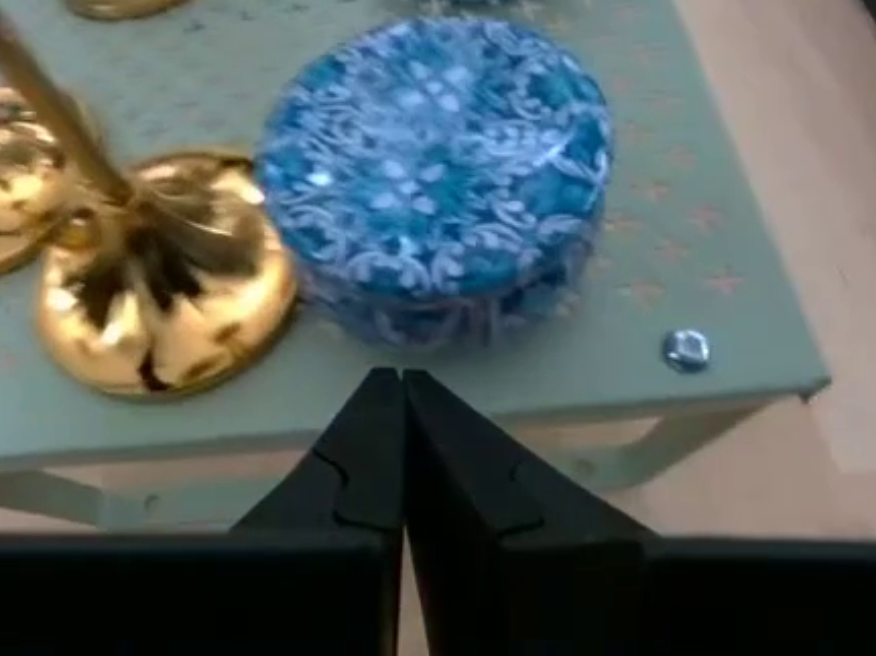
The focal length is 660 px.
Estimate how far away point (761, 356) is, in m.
0.123
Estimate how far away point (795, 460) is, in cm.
23.4
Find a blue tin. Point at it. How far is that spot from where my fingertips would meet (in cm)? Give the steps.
Where the fingertips would meet: pixel (406, 398), depth ≈ 10.9 cm
Blue tin: pixel (433, 157), depth ≈ 11.0 cm
Ahead = object depth - fingertip depth = 11.0 - 10.9 = 0.1 cm
Right of the fingertips ≈ 0.5 cm
Down from the fingertips ≈ -4.0 cm
Distance = √(ahead² + right² + down²) = √(0.1² + 0.5² + (-4.0)²) = 4.0 cm
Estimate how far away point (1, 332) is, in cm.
15.7
